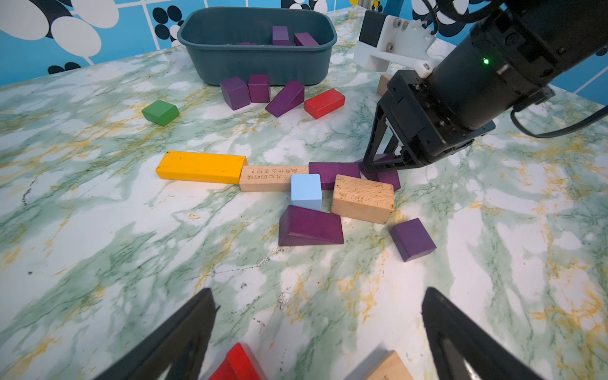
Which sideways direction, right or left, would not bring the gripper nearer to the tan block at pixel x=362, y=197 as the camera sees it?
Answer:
left
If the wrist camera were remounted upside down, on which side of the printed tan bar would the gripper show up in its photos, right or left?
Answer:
left
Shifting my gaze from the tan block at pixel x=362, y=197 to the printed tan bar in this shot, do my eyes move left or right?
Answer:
left
